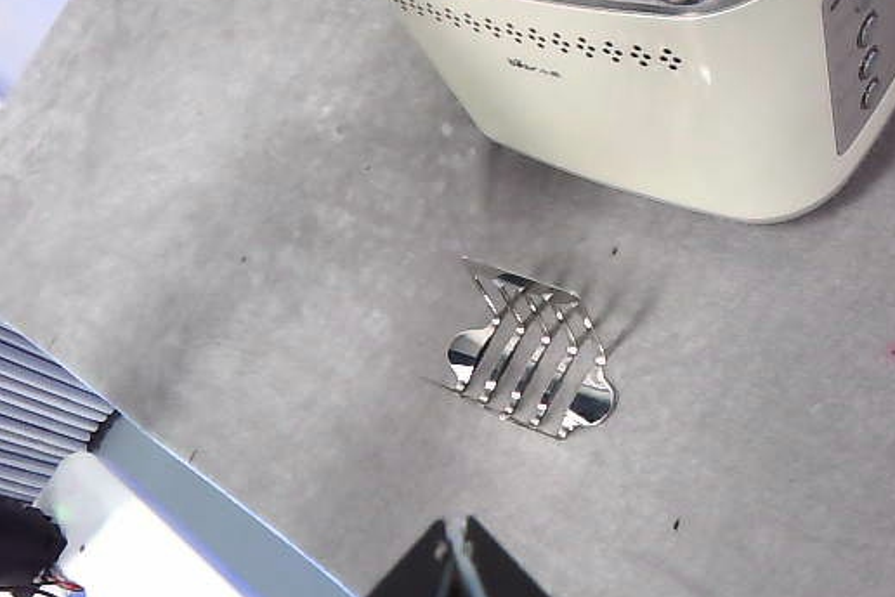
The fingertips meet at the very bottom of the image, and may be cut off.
wrist cam: the toaster at (722,94) above or below the jaws' center line, how far
Answer:
up: 68 mm
Is the toaster at (722,94) left or right of the gripper, and by how much?
Answer:
right: 108 mm
